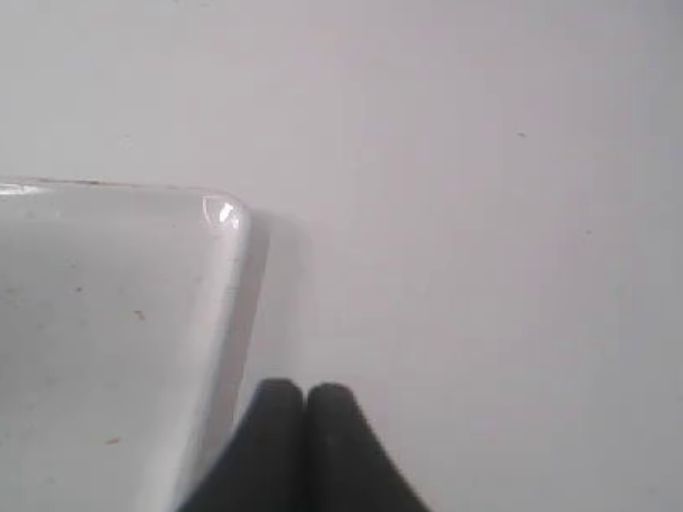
[INFO] the spot at pixel x=164, y=266 vs the spot at pixel x=572, y=122 nearer: the spot at pixel x=164, y=266
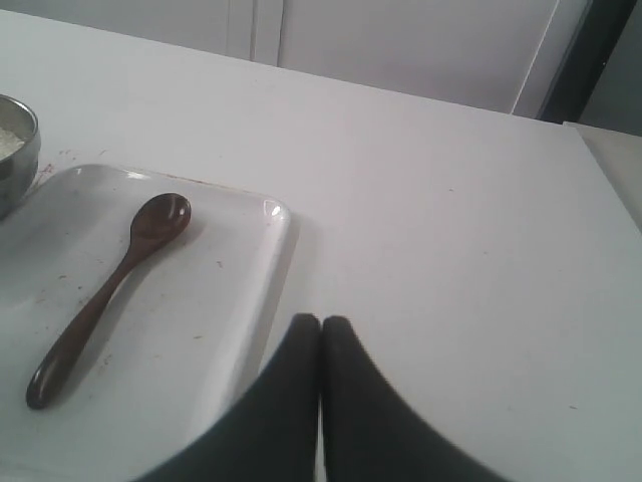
[INFO] the spot at pixel x=571, y=281 vs the spot at pixel x=579, y=188 nearer: the spot at pixel x=571, y=281
